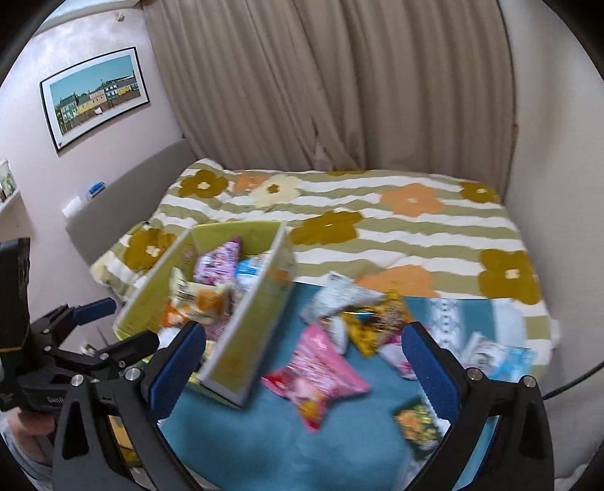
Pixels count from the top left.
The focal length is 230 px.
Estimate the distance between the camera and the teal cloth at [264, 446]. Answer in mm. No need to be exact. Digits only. 249
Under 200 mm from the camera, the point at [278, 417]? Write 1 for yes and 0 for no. 0
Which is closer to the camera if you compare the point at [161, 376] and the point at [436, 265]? point at [161, 376]
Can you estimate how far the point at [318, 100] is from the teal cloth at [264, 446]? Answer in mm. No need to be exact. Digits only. 1343
